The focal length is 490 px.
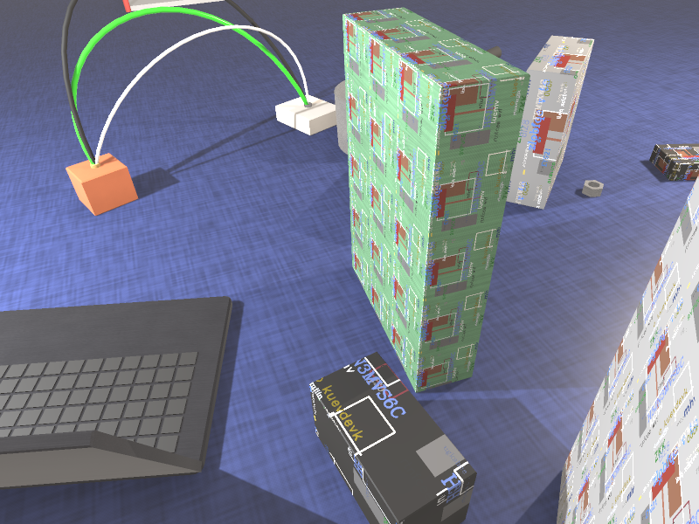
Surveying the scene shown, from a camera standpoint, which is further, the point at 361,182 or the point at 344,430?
the point at 361,182

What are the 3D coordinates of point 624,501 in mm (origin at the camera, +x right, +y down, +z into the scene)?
(125, 109, 224)

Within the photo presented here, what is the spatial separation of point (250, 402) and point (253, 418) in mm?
19

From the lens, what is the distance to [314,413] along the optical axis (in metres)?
0.41

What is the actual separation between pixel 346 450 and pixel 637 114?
36.20 inches

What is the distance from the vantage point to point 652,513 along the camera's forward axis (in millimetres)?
187

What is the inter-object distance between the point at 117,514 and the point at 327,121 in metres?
0.74

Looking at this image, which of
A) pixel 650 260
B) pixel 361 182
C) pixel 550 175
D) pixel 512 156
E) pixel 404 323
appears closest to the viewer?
pixel 512 156

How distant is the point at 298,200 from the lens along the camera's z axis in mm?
750

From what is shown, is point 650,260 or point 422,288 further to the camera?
point 650,260

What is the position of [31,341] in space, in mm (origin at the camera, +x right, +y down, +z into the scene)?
(-340, 84, 523)

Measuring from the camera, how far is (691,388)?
179 millimetres

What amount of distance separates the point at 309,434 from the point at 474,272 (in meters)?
0.20

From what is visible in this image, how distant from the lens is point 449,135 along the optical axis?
30.7 centimetres

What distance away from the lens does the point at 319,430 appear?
42.3cm

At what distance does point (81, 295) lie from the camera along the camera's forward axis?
1.954 feet

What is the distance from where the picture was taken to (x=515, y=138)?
1.062 feet

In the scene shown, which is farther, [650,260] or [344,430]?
[650,260]

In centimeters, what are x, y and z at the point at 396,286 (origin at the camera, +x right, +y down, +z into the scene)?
(4.3, 2.3, 45.7)

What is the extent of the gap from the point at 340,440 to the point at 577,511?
164 millimetres

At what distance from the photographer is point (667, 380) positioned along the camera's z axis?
0.21 meters

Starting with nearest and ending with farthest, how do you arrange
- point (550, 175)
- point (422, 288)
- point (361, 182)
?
point (422, 288), point (361, 182), point (550, 175)

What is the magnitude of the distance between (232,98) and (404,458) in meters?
0.96
